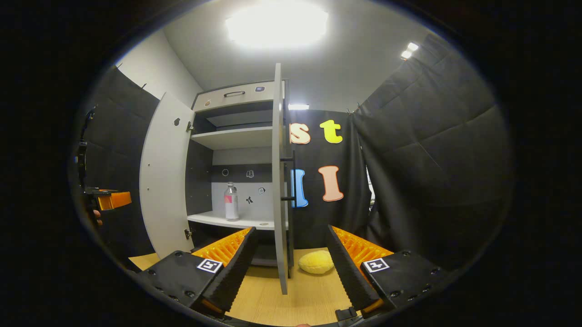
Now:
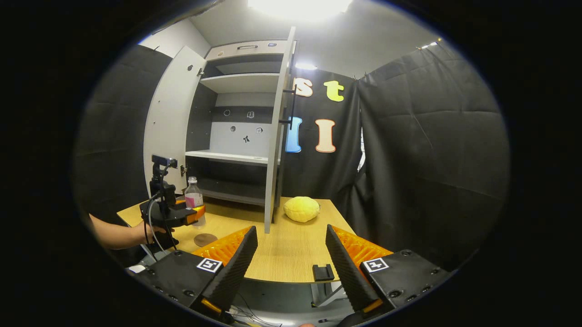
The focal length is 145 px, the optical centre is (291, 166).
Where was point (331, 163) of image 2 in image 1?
[340, 211]
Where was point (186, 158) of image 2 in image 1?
[189, 223]
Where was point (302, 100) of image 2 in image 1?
[301, 149]
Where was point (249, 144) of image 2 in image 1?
[253, 205]
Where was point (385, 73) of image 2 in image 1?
[378, 101]
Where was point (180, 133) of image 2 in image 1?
[179, 195]
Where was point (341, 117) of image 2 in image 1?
[343, 160]
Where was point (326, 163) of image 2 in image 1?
[336, 212]
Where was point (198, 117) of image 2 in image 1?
[195, 178]
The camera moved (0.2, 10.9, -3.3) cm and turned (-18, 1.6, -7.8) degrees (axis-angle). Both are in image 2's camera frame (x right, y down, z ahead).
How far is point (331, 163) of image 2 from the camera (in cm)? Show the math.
In image 1: (340, 211)
Lens distortion: too large to triangulate
Depth by eye: about 111.6 cm
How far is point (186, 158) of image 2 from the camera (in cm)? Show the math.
In image 1: (189, 223)
Lens distortion: too large to triangulate
Depth by eye: about 59.9 cm
